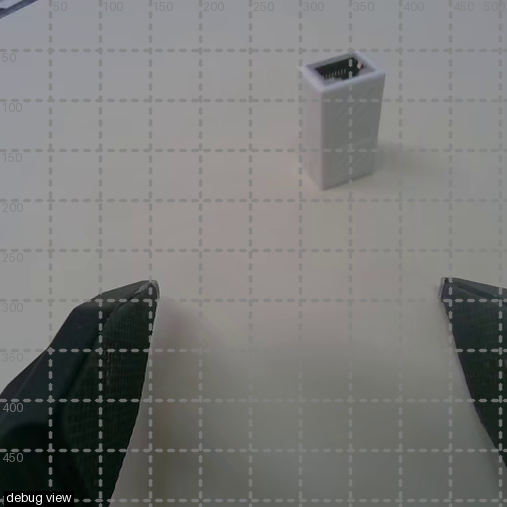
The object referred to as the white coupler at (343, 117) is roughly 38 mm long.
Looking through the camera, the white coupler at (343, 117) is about 117 mm away.
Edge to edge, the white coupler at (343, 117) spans 24 mm.
